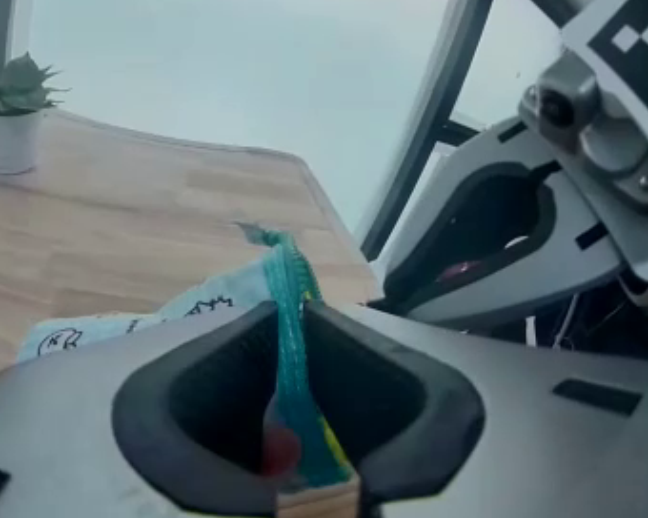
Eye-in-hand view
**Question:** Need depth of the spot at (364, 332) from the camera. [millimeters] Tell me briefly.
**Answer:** The spot at (364, 332) sits 91 mm from the camera.

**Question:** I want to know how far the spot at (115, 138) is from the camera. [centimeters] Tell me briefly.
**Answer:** The estimated depth of the spot at (115, 138) from the camera is 45.0 cm.

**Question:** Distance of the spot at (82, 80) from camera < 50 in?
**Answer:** Yes

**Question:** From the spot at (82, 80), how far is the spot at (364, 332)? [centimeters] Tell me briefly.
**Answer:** As the crow flies, the spot at (82, 80) to the spot at (364, 332) is 111.9 cm.

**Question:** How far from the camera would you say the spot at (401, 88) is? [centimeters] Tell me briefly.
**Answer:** The spot at (401, 88) has a depth from the camera of 100.5 cm.

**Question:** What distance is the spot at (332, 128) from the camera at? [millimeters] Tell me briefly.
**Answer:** Seen from the camera, the spot at (332, 128) lies at a depth of 1032 mm.

